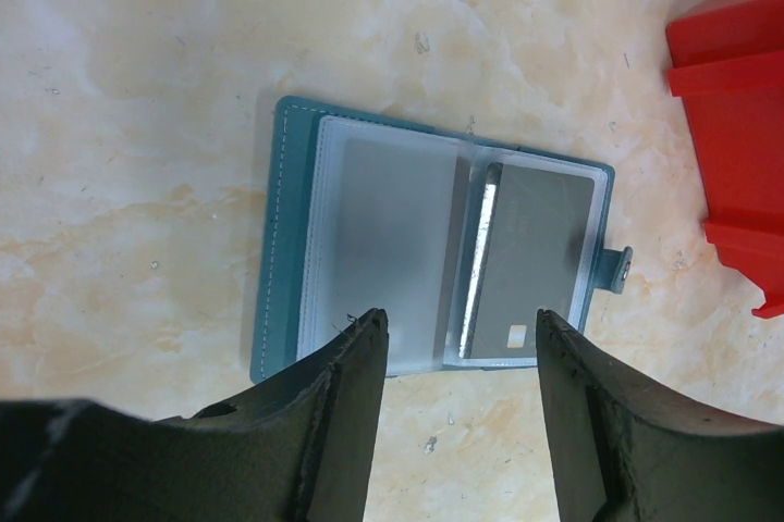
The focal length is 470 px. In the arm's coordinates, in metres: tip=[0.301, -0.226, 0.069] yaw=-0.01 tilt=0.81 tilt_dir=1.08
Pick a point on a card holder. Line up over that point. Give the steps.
Card holder: pixel (387, 238)
Where the gripper would land: (414, 293)
Error right in the image ≈ -0.011 m
Error up in the image ≈ 0.023 m
Image right, in the arm's axes = (cos(yaw), sin(yaw)) = (cos(-0.01), sin(-0.01)) = (1.000, -0.010)
Image up, in the arm's axes = (-sin(yaw), cos(yaw)) = (0.010, 1.000)
Move = error right * image right + error up * image up = -0.011 * (1.000, -0.010) + 0.023 * (0.010, 1.000) = (-0.011, 0.023) m
New position = tip + move = (0.301, -0.226) + (-0.011, 0.023) = (0.290, -0.203) m
Length of the move = sqrt((-0.011)^2 + 0.023^2) = 0.025 m
Lined up before the move (within 0.02 m)? 0.025 >= 0.02, so no
